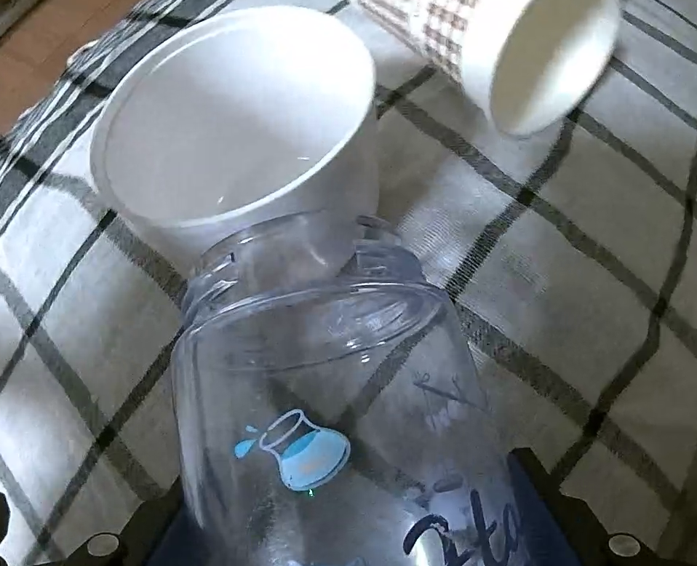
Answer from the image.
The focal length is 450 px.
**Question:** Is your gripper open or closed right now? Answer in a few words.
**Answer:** Open, jaws apart

**Question:** Measure the point at <479, 230> to the checked paper cup located at <472, 5>, straight line.
**Answer:** 0.07 m

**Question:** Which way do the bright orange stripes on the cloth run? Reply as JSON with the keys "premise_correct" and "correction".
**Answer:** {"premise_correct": false, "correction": "The stripes on the cloth are dark grey to black, not bright orange."}

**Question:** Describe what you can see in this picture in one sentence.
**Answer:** A clear plastic container with a small blue jar drawing on it is in front of a white tub and a paper cup lying on its side, all over a light checked cloth.

**Question:** The checked paper cup located at <472, 5> closer than 0.2 m to the lens? Reply YES or NO.
**Answer:** YES

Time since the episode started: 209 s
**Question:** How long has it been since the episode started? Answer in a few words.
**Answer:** 209 s

